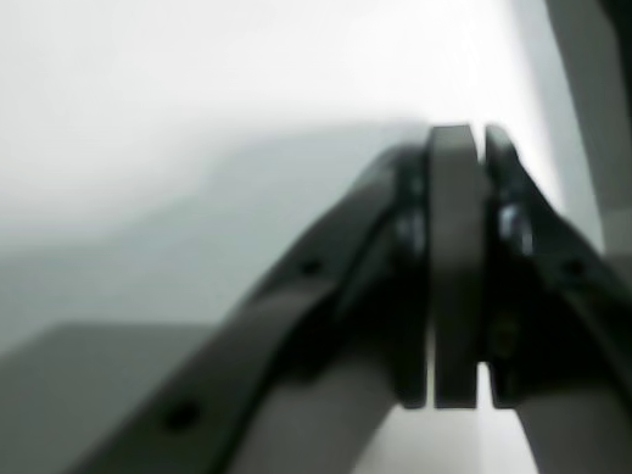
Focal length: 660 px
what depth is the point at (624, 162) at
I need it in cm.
12.3
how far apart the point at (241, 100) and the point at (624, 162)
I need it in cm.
7.5
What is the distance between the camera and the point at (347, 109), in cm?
12.5
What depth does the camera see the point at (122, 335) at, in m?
0.134
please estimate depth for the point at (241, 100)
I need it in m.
0.126
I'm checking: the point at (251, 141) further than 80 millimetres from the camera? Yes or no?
yes
